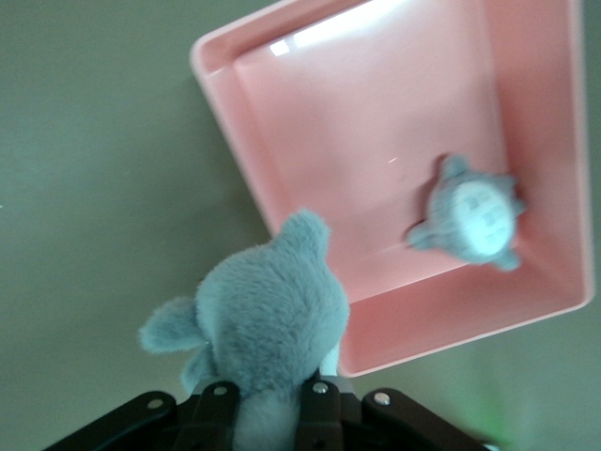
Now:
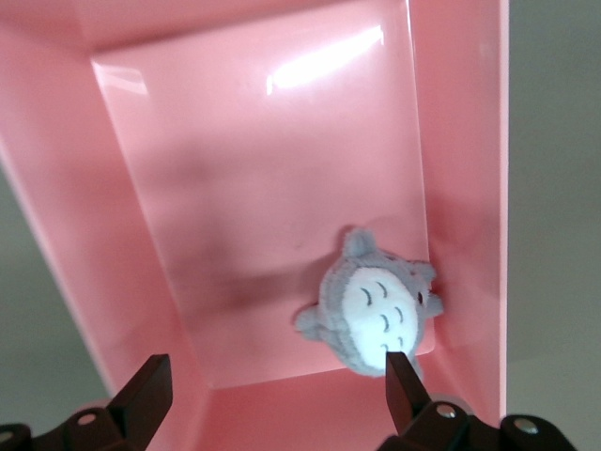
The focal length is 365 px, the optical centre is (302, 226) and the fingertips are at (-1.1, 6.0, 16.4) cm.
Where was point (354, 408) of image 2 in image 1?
[461, 296]
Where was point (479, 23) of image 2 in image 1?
out of view
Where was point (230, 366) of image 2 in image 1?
[357, 285]
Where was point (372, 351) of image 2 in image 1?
[480, 243]
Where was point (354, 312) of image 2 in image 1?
[463, 216]
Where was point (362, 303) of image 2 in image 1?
[467, 209]
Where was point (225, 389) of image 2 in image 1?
[357, 302]
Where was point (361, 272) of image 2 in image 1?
[462, 186]
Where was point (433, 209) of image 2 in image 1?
[510, 128]
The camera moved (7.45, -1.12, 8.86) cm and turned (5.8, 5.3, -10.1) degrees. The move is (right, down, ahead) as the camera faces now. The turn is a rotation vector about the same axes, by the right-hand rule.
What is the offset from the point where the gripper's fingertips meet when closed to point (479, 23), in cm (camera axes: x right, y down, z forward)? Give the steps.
In image 1: out of view, so can't triangulate
Depth by eye ≈ 17.4 cm
Right of the camera ≈ 8.5 cm
Down from the camera ≈ -9.9 cm
Offset = (right, down, depth) − fingertips = (8.5, -9.9, 17.4) − (-1.1, 6.0, 16.4) = (9.6, -15.9, 1.0) cm
Is that point where the fingertips would close? no
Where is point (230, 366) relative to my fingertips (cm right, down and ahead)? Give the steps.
In image 1: (357, 285)
Lens distortion: small
With the camera's turn undone = (357, 285) rotated by (-5.8, -5.3, 10.1) degrees = (309, 329)
Shift in x = 309 − 230 = 79 px
Pixels from centre = 309 − 302 = 7 px
Depth = (focal length × move right − pixels from centre × move ahead) / shift = (365 × 7.45 − 7 × 8.86) / 79 = (2719.25 − 62.02) / 79 = 2657.23 / 79 = 33.6 cm
Right of the camera = (x − centre x) × depth / focal length = (230 − 302) × 33.6 / 365 = -6.6 cm
Down from the camera = (y − centre y) × depth / focal length = (366 − 226) × 33.6 / 365 = 12.9 cm
Offset = (right, down, depth) − fingertips = (-6.6, 12.9, 33.6) − (-1.1, 6.0, 16.4) = (-5.5, 6.9, 17.2) cm
Is that point where the fingertips would close? no
